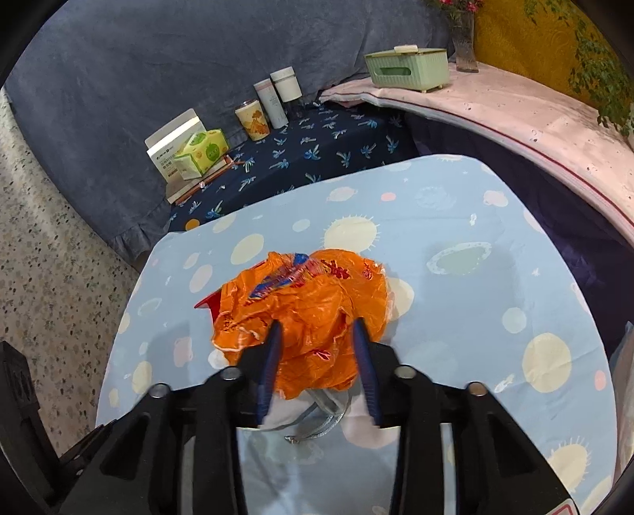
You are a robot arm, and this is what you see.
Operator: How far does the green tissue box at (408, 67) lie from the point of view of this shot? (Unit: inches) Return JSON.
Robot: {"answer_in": 15.7}
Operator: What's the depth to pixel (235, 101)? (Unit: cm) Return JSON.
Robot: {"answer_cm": 66.9}
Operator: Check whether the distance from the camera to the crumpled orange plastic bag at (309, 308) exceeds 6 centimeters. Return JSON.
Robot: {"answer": true}
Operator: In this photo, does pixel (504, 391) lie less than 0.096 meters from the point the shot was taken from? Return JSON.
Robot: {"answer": false}
